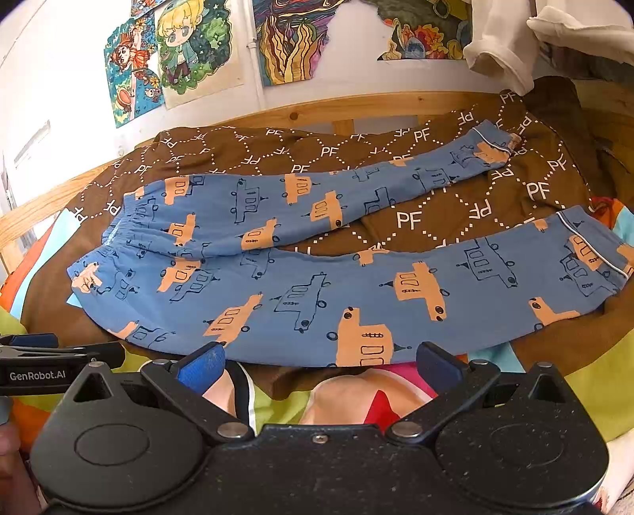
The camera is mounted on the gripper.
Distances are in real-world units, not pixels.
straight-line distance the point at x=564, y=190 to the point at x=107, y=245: 63.6 cm.
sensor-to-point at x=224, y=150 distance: 54.4 cm.
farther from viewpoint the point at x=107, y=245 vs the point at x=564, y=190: The point at x=107, y=245.
